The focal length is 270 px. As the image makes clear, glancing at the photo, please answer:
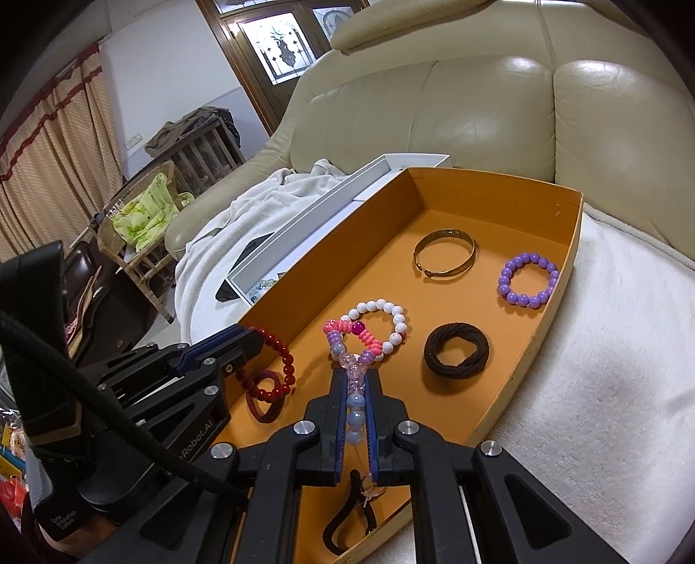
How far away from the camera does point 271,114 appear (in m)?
2.158

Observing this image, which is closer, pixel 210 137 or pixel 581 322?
pixel 581 322

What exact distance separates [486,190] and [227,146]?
6.549 ft

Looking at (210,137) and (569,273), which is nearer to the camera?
(569,273)

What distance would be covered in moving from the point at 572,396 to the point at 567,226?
0.482ft

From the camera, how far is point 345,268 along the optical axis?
273 millimetres

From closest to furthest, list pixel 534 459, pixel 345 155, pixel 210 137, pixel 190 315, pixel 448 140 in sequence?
pixel 534 459 < pixel 448 140 < pixel 190 315 < pixel 345 155 < pixel 210 137

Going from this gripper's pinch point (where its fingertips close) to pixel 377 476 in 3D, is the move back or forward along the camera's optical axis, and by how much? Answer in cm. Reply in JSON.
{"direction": "back", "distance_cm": 6.2}

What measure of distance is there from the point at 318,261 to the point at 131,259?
4.793ft

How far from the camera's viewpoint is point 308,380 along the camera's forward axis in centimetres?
22.2

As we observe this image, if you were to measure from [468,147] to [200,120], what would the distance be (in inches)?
74.20

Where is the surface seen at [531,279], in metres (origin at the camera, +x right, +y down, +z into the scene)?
(0.148, -0.022, 0.184)

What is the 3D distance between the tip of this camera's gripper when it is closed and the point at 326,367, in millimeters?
98

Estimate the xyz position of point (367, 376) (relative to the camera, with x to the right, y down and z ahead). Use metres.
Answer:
(0.007, 0.032, 0.117)

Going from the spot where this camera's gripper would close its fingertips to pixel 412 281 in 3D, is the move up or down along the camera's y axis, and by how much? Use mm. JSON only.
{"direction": "up", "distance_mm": 59}

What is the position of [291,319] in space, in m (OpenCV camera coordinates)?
(-0.058, 0.013, 0.255)

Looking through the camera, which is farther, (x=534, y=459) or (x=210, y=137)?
(x=210, y=137)

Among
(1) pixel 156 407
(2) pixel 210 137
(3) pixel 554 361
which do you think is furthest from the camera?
(2) pixel 210 137

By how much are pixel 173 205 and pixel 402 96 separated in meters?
1.488

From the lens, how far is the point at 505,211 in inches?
8.69

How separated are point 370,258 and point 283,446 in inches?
9.51

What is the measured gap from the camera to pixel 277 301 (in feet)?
0.784

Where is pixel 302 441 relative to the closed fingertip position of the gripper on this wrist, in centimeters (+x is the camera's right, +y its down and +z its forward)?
(-1.6, 0.5, -5.6)

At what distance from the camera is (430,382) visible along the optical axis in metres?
0.175

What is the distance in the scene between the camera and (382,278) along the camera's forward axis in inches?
10.29

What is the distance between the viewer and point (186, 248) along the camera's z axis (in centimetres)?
62.3

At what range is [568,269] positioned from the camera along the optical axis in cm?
13.9
